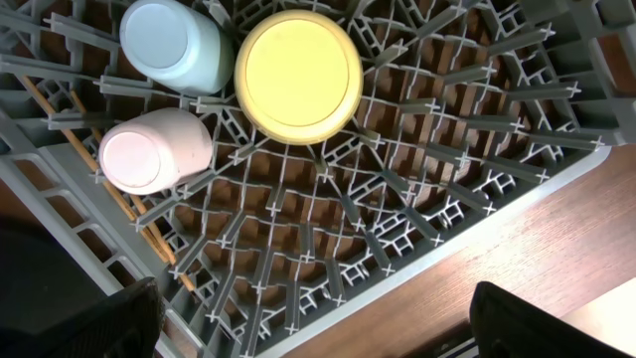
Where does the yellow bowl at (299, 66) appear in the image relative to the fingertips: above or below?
Above.

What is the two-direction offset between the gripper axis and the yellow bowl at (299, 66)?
Left by 0.5 inches, up by 1.8 inches.

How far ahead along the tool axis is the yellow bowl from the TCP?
Approx. 7.7 inches.

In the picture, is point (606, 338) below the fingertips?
Yes.

